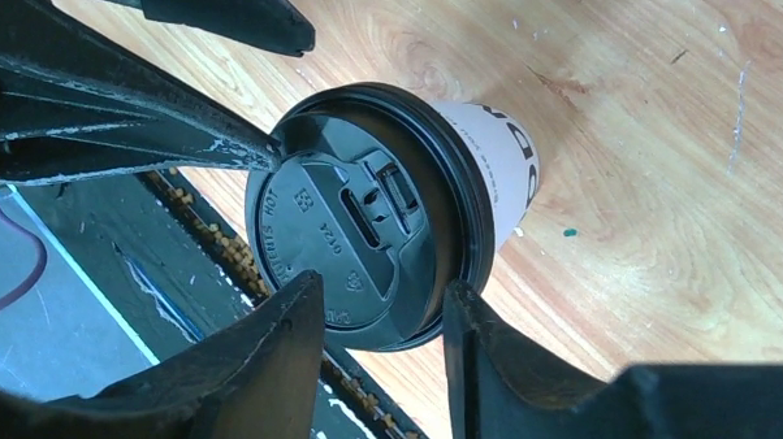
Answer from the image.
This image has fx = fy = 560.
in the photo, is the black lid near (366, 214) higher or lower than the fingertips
higher

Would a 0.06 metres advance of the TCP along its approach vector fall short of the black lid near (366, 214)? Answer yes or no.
no

